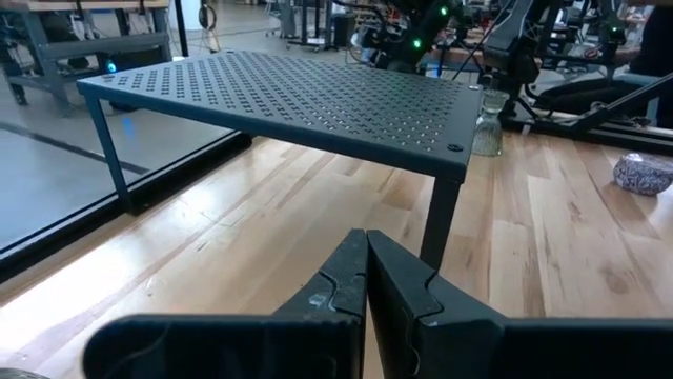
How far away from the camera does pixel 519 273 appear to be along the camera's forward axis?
1.040 ft

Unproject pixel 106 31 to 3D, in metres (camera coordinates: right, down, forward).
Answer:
(-1.566, -1.091, 2.270)

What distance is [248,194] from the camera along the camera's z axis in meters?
0.404

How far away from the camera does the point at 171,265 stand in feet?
0.967

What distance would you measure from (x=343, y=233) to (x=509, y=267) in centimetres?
16.4

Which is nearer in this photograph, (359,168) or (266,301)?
(266,301)

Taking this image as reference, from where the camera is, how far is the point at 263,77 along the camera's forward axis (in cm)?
32.1

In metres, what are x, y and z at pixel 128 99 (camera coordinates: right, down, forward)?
(-0.168, -0.075, 0.269)

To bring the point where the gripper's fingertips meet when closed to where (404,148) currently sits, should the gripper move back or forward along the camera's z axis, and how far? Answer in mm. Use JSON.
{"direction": "forward", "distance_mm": 93}

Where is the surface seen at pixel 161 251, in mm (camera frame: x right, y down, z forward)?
(-162, 53, 309)

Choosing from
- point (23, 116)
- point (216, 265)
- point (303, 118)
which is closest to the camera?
point (303, 118)

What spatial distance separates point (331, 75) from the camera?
0.342m

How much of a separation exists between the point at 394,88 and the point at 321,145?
0.134 m

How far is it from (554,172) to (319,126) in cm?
43.0

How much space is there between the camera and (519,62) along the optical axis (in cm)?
57.1

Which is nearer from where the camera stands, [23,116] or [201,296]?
[201,296]

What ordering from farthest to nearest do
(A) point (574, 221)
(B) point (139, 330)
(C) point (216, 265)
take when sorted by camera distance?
(A) point (574, 221) → (C) point (216, 265) → (B) point (139, 330)

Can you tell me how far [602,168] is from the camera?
518 millimetres

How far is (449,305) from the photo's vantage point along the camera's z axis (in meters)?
0.060

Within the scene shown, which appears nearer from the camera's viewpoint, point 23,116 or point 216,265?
point 216,265

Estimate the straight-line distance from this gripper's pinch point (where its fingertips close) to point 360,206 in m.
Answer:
0.288

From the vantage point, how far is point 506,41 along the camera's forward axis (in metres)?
0.563

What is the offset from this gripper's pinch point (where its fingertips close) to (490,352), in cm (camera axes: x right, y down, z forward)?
(0.6, -0.2, -7.3)

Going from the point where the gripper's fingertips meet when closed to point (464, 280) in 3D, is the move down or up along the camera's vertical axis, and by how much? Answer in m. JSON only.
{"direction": "down", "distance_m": 0.060}

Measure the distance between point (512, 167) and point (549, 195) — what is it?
7.5cm

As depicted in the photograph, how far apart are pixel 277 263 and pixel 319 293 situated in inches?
9.96

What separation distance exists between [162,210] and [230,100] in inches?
6.77
